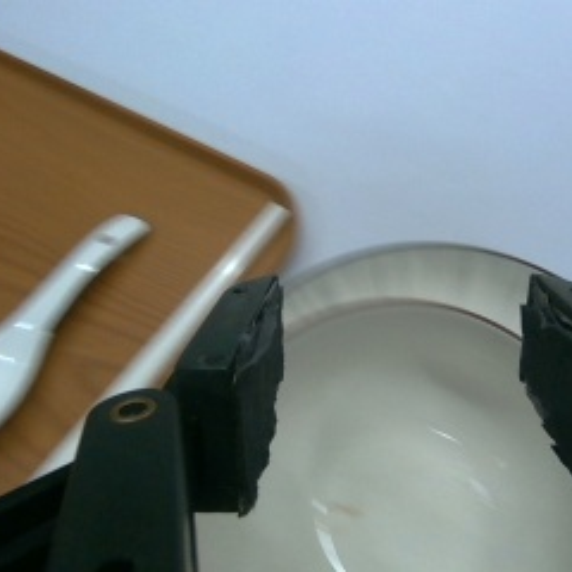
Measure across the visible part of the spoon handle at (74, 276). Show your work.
Real span ≈ 6.9 cm
Edge pixels: (27, 327), (132, 217)
Span in pixels = √((132 − 27)² + (327 − 217)²) = 152 px
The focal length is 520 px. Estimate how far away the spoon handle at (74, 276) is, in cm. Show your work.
Depth = focal length × real span ÷ span in pixels = 520 × 6.9 ÷ 152 = 23.6 cm
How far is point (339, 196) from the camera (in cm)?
26.6
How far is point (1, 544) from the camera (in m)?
0.061
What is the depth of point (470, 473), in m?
0.192
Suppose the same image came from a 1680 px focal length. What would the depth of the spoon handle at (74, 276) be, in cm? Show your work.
Depth = focal length × real span ÷ span in pixels = 1680 × 6.9 ÷ 152 = 76.3 cm
